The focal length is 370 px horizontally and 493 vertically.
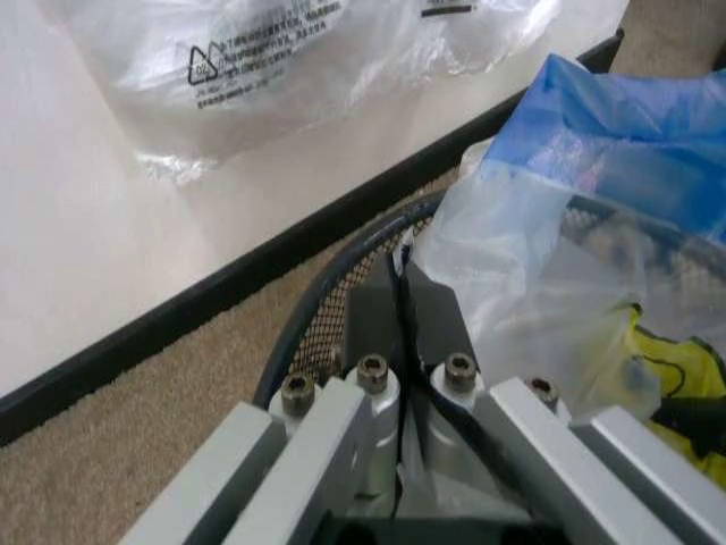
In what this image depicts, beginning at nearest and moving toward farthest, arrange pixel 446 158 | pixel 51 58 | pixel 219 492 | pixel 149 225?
1. pixel 219 492
2. pixel 51 58
3. pixel 149 225
4. pixel 446 158

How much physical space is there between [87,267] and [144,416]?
5.59 inches

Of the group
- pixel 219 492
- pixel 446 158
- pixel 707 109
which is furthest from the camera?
pixel 446 158

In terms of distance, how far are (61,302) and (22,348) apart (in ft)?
0.176

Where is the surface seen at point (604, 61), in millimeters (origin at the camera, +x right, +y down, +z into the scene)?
(400, -260, 603)

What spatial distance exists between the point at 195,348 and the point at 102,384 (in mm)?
103

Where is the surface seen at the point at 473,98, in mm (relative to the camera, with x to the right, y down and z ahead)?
(148, -172, 483)

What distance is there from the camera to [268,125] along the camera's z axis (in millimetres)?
269

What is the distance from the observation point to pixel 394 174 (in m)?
0.480

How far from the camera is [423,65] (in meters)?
0.306

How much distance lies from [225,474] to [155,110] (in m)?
0.223

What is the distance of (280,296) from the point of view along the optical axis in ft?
1.505

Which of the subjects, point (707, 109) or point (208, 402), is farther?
point (208, 402)

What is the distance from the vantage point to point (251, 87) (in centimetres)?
24.7

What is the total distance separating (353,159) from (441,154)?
0.476ft

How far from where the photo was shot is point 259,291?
460mm

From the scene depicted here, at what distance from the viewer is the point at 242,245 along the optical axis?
41.8cm

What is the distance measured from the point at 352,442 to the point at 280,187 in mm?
347

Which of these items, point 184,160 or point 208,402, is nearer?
point 184,160

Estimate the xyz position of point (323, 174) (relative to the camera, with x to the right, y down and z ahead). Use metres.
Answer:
(-0.042, -0.084, 0.421)

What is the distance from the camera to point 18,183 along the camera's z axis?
0.266 meters

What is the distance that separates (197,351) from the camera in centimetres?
43.2

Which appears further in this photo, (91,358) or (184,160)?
(91,358)
